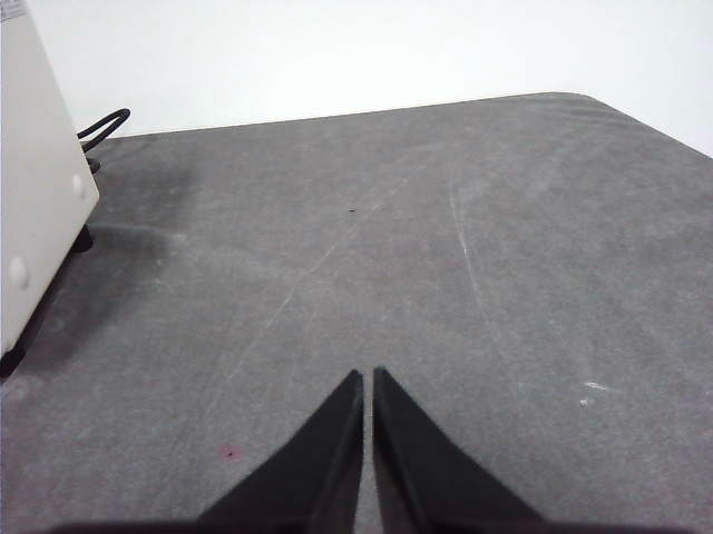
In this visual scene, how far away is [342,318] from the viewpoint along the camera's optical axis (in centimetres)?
32.6

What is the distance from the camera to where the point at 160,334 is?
12.75 inches

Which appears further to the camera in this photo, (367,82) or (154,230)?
(367,82)

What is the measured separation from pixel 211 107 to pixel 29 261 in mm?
405

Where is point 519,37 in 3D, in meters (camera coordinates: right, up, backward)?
(0.200, 0.298, -0.656)

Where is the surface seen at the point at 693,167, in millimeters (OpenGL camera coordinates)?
(319, 96, -490)

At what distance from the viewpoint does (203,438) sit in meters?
0.25

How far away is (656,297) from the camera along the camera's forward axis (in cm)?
32.8

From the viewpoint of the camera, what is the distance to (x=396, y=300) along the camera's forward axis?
1.113 ft

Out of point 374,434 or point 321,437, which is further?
point 374,434

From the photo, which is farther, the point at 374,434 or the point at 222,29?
the point at 222,29

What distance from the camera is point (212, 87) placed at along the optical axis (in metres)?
0.64

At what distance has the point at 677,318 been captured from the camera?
1.017 ft

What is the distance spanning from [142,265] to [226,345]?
5.18 inches

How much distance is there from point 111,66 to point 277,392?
52.7cm

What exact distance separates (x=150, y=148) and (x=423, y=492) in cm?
63.4

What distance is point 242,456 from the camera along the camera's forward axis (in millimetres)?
244

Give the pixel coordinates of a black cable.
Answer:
[101,127]
